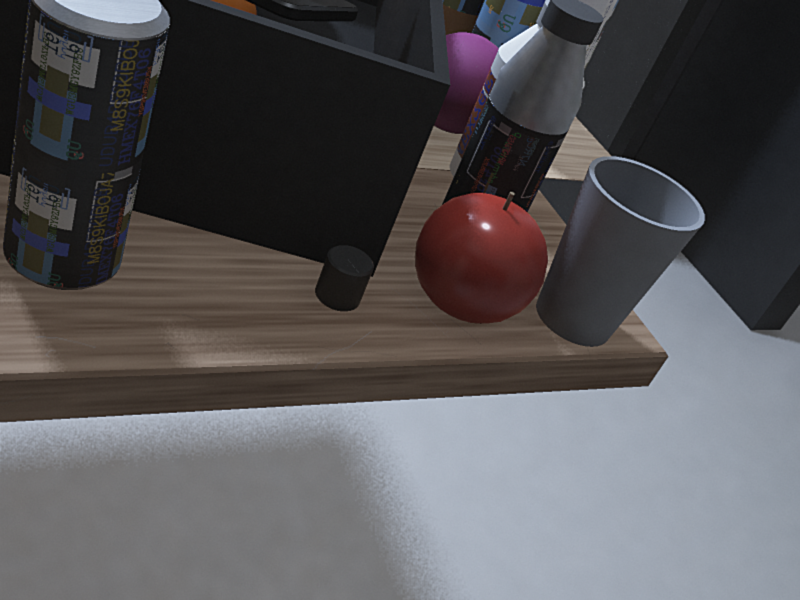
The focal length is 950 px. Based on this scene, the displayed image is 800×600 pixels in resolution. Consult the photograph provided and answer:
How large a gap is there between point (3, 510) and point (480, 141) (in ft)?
3.167

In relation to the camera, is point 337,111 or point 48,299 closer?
point 48,299

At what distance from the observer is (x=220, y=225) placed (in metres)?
0.502

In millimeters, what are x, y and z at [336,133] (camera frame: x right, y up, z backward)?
(-31, 82, -469)

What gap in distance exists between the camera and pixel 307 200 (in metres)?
0.492

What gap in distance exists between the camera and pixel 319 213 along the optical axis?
497 millimetres

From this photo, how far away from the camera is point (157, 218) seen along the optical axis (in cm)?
49.9

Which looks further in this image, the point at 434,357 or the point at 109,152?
the point at 434,357

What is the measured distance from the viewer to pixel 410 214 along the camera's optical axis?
58.8cm

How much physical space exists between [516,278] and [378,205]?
0.265 feet

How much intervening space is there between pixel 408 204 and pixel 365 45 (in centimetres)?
21.7

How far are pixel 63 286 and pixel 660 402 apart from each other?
1636mm

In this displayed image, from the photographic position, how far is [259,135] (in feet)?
1.540

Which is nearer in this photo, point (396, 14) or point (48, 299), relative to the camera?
point (48, 299)

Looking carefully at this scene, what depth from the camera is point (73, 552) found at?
4.005 feet

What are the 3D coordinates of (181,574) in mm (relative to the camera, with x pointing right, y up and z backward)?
(-287, -361, -1248)

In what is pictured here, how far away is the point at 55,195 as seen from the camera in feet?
1.307
